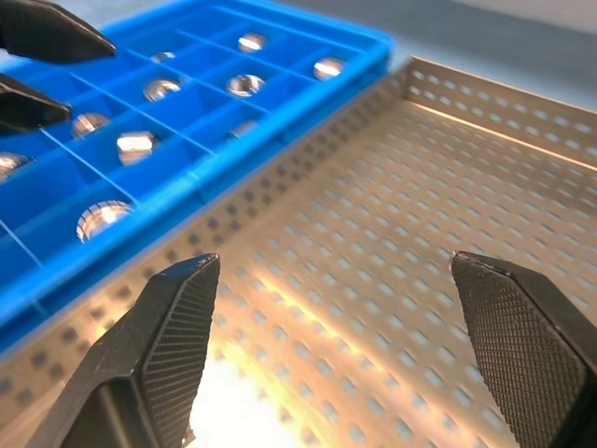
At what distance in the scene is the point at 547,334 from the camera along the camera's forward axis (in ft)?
0.211

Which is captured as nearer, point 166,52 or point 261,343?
point 261,343

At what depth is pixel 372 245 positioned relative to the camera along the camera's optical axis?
9.84 inches

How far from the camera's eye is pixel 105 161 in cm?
28.2

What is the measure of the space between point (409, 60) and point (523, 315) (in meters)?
0.316

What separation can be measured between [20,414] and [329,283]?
0.574 feet

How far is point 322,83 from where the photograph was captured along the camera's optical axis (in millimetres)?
274

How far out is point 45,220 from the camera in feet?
0.702

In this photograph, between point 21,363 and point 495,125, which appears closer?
point 21,363

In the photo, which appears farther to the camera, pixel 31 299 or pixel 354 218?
pixel 354 218

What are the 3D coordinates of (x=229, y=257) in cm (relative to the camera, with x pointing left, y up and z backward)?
(4.1, -2.4, -24.2)

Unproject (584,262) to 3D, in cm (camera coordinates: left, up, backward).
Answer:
(-19.3, -2.8, -23.9)

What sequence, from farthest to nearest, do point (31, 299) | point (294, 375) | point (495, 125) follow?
point (495, 125), point (294, 375), point (31, 299)

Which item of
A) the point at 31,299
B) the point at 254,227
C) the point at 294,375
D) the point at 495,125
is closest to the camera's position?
the point at 31,299

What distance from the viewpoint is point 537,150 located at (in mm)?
312

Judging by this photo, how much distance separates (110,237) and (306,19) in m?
0.277

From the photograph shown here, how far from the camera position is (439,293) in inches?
8.89

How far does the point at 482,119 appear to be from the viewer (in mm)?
327

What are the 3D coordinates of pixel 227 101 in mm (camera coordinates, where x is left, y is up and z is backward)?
(54, 99, -302)

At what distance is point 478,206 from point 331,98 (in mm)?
137

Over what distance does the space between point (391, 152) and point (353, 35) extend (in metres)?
0.112

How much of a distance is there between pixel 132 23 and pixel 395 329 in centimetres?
37.5

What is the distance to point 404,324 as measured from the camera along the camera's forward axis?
0.212m
